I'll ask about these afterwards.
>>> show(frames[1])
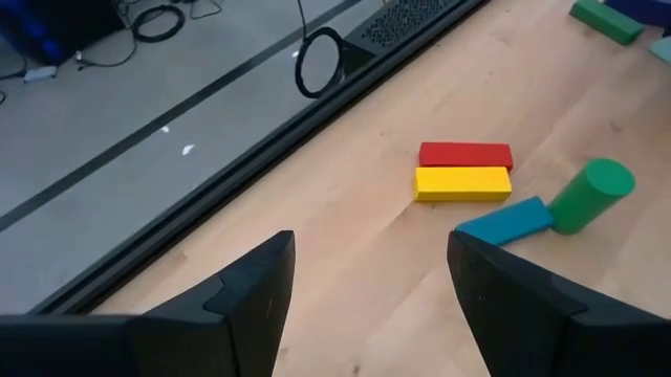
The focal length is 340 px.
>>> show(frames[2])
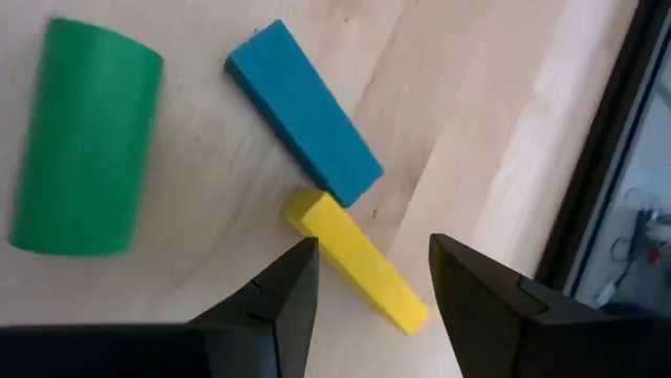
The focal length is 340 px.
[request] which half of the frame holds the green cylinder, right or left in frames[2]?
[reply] left
